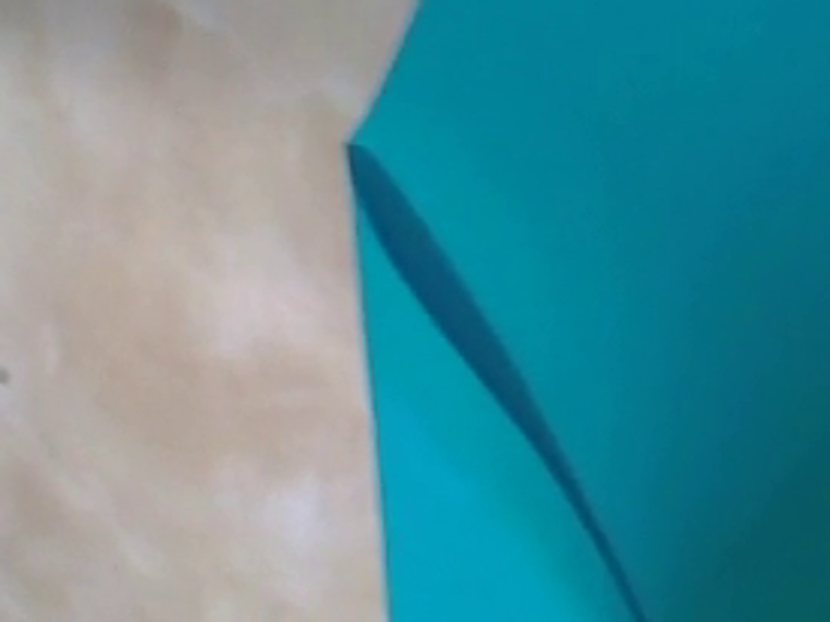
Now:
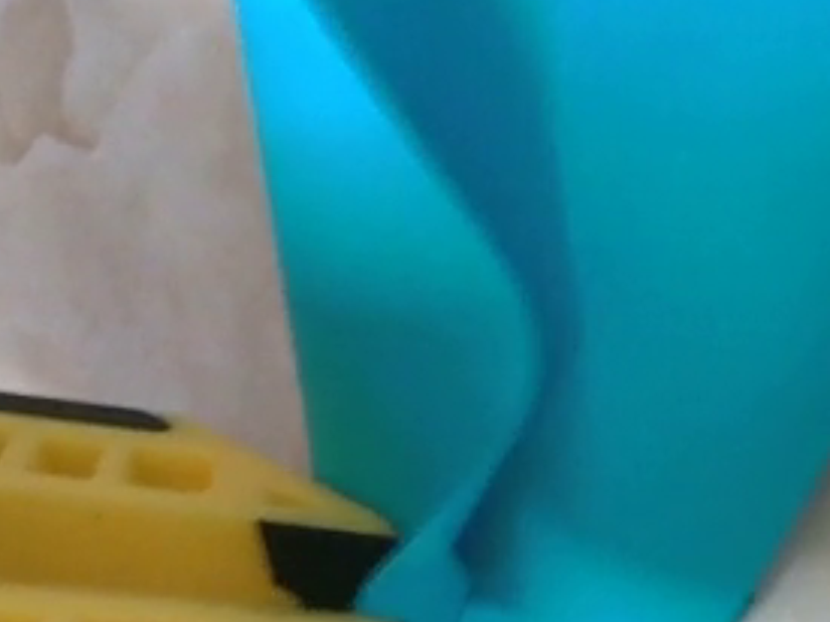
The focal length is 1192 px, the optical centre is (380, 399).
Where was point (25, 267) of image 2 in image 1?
[367, 8]
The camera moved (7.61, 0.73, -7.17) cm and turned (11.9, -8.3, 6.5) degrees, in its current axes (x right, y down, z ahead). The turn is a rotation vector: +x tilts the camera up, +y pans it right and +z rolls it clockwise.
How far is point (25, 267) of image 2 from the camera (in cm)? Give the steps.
In image 1: (367, 8)
Lens distortion: small
Without the rotation = (367, 8) rotated by (-11.9, 8.3, -6.5) degrees = (509, 261)
Disparity in x = 509 - 25 = 484 px
Pixels from centre = 509 - 380 = 129 px
Depth = (focal length × move right - pixels from centre × move ahead) / disparity = (1192 × 7.61 - 129 × (-7.17)) / 484 = (9071.12 - (-924.93)) / 484 = 9996.05 / 484 = 20.7 cm
